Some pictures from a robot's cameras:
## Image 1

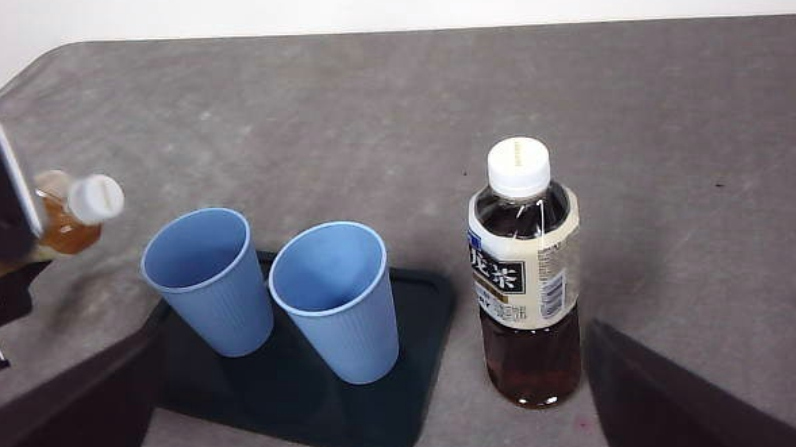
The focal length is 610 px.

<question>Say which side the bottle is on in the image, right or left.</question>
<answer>right</answer>
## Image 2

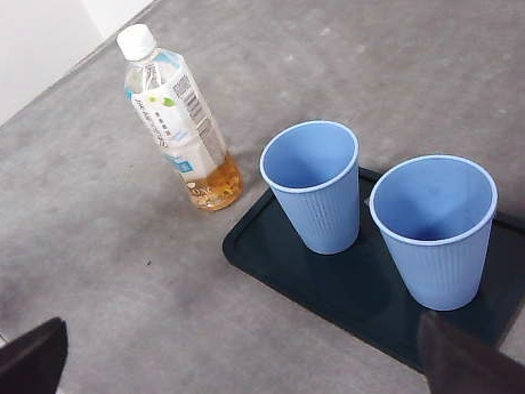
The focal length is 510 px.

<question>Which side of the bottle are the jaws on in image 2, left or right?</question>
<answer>right</answer>
